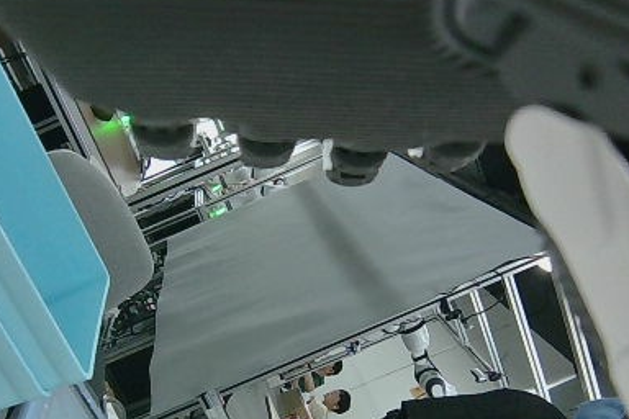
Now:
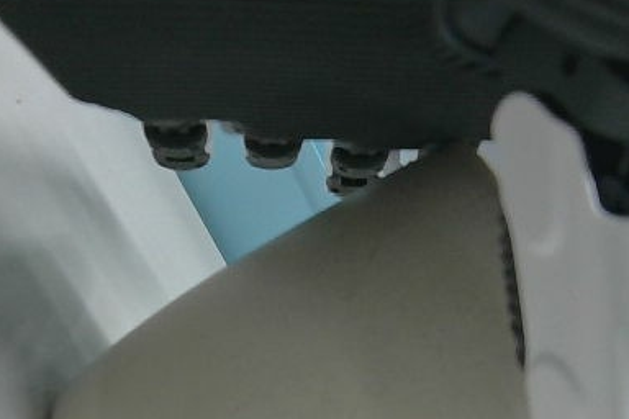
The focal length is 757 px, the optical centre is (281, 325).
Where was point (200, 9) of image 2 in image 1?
on the gripper
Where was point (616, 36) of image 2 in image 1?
on the gripper
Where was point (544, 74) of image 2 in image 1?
on the gripper
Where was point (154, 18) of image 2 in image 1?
on the gripper
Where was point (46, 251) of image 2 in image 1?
out of view
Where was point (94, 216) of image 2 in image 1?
out of view
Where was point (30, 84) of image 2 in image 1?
out of view
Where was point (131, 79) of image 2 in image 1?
on the gripper
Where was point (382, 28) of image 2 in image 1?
on the gripper
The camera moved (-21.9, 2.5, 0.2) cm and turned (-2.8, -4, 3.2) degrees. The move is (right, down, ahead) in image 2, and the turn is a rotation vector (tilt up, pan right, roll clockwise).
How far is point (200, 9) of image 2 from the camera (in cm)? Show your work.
Same point in image 1: it moves with the camera, so can't triangulate
Depth by eye ≈ 7.7 cm
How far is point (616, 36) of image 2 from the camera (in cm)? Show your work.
Same point in image 1: it moves with the camera, so can't triangulate
Depth by eye ≈ 6.2 cm
